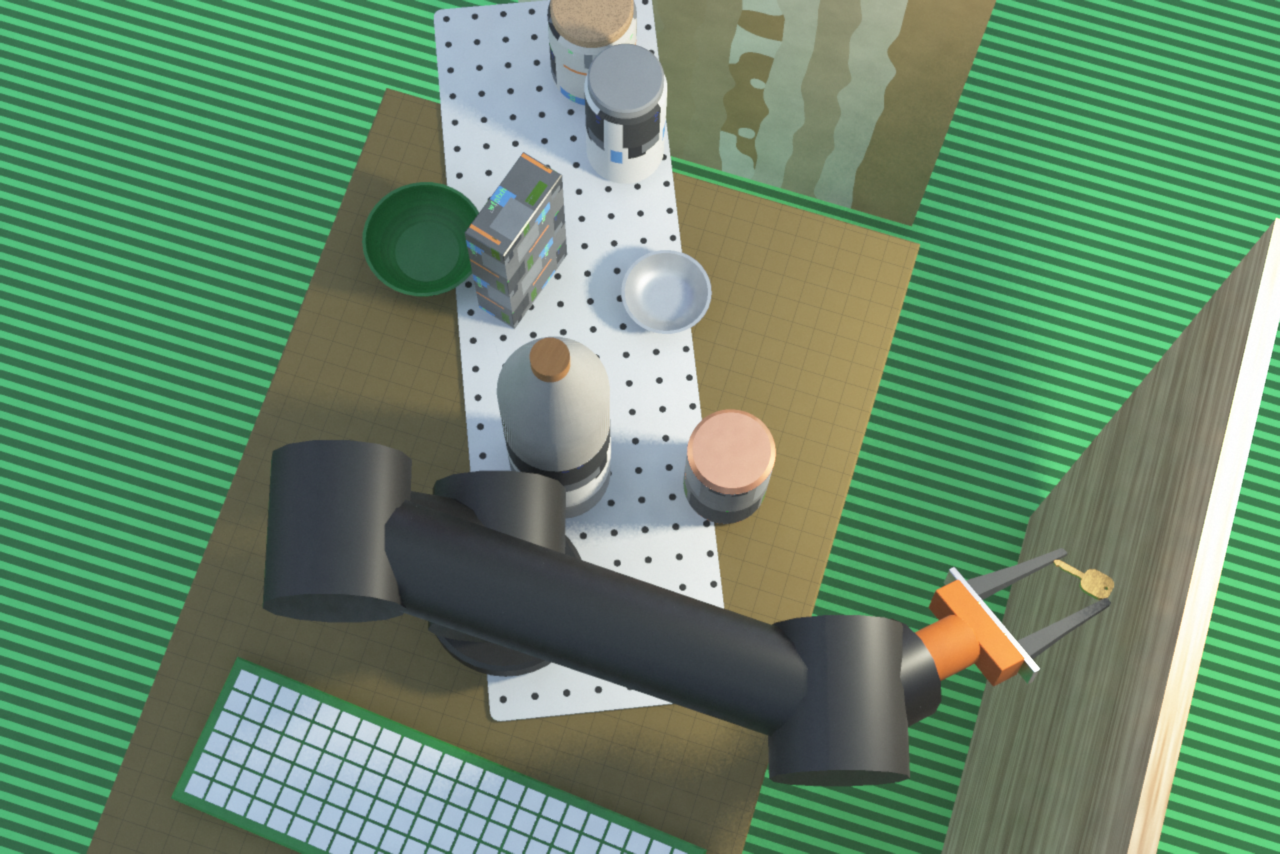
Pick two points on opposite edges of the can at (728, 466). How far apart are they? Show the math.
Real size: about 7.2 cm
Opposite edges: (686, 456), (769, 477)
Size in the image = sqrt((769 - 686)^2 + (477 - 456)^2) = 86 px
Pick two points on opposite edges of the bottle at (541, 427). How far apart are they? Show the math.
Real size: about 8.6 cm
Opposite edges: (503, 428), (609, 426)
Size in the image = sqrt((609 - 503)^2 + (428 - 426)^2) = 106 px
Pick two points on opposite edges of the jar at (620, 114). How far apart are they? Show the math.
Real size: about 7.0 cm
Opposite edges: (585, 114), (665, 114)
Size in the image = 665 - 585 = 80 px
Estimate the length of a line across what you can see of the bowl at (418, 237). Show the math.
Real size: about 10.5 cm
Opposite edges: (412, 294), (425, 182)
Size in the image = sqrt((425 - 412)^2 + (294 - 182)^2) = 113 px
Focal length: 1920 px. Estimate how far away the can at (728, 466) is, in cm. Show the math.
Depth = focal length * real size / size in the image = 1920 * 7.2 / 86 = 160.7 cm
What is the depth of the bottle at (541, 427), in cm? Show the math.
Depth = focal length * real size / size in the image = 1920 * 8.6 / 106 = 155.8 cm
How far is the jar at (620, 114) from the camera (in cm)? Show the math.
Depth = focal length * real size / size in the image = 1920 * 7.0 / 80 = 168.0 cm
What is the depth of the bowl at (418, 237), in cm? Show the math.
Depth = focal length * real size / size in the image = 1920 * 10.5 / 113 = 178.4 cm
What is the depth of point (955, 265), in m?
2.591
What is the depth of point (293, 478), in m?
1.426
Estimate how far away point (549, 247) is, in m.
1.703
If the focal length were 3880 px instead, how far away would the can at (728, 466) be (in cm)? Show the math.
Depth = focal length * real size / size in the image = 3880 * 7.2 / 86 = 324.8 cm
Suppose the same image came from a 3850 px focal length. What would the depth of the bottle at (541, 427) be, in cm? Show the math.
Depth = focal length * real size / size in the image = 3850 * 8.6 / 106 = 312.4 cm
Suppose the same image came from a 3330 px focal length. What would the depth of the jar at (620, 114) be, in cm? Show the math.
Depth = focal length * real size / size in the image = 3330 * 7.0 / 80 = 291.4 cm
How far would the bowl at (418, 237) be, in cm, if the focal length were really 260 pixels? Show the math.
Depth = focal length * real size / size in the image = 260 * 10.5 / 113 = 24.2 cm
